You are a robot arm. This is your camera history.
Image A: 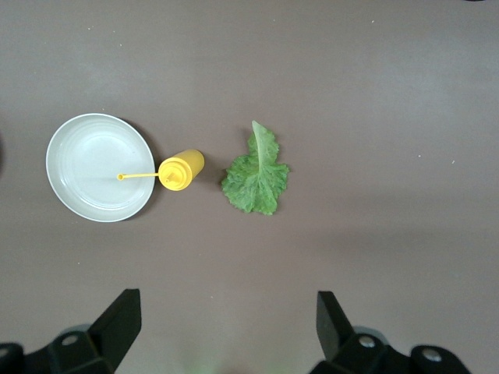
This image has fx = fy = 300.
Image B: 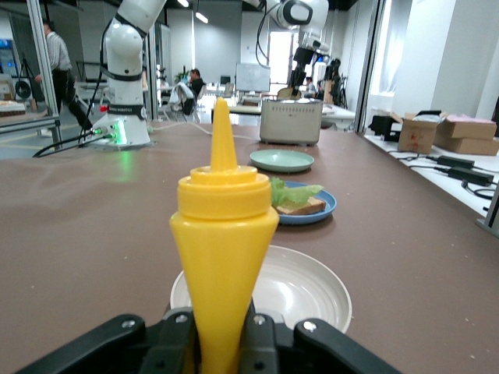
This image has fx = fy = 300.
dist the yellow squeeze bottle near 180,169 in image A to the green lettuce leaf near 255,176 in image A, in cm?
Around 16.9 centimeters, point to point.

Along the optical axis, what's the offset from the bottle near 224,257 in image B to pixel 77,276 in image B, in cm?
Around 28.1 centimeters, I think.

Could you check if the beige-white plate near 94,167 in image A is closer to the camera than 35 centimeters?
no

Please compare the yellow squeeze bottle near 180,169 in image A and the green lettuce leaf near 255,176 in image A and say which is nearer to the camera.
The yellow squeeze bottle is closest.

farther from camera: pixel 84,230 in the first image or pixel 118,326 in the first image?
Pixel 84,230 in the first image is the more distant one.

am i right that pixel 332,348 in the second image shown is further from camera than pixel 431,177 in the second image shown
no

